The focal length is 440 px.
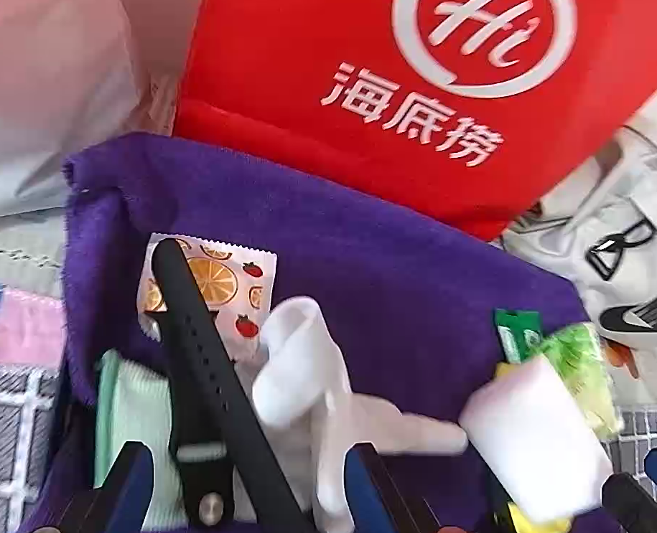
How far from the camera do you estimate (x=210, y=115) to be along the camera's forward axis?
21.3 cm

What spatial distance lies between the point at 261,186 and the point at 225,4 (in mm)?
96

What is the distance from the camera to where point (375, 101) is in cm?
20.5

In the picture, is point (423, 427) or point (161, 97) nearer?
point (423, 427)

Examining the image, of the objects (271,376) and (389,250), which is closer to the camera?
(271,376)

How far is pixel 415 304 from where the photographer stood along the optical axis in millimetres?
266

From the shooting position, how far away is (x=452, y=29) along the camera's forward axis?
0.169 m

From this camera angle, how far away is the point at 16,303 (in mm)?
163

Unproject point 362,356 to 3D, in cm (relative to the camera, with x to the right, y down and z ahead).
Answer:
(1.9, 4.7, 22.9)

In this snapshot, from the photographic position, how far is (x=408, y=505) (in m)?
0.083

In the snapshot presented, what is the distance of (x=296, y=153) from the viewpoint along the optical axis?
0.234 meters

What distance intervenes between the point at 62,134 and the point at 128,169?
0.035 m

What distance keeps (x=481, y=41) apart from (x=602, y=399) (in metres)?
0.215

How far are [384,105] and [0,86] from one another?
6.57 inches

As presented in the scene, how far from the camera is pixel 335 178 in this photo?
0.246m

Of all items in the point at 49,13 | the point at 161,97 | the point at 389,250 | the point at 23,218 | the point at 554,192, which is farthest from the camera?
the point at 554,192

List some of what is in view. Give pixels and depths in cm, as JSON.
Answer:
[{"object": "white glove", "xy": [314, 388], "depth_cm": 15.1}, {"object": "mint cloth", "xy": [134, 409], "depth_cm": 14.5}, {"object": "purple towel", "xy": [400, 302], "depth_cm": 26.0}, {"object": "black watch strap", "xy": [213, 388], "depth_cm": 15.7}, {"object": "orange-print sachet", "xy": [235, 280], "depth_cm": 20.9}]

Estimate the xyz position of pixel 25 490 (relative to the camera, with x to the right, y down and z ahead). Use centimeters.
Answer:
(-11.7, 8.5, 12.5)
